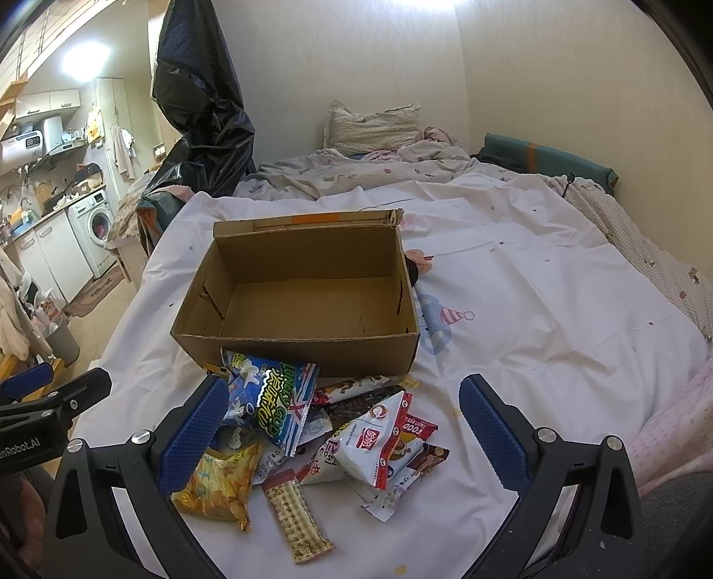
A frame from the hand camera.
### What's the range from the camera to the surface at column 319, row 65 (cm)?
128.2 cm

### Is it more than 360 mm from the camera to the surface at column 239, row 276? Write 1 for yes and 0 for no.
1

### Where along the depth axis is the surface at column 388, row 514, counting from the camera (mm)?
171 mm

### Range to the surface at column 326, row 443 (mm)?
208 mm

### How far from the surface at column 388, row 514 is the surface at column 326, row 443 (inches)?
3.3 in

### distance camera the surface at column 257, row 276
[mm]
447 mm

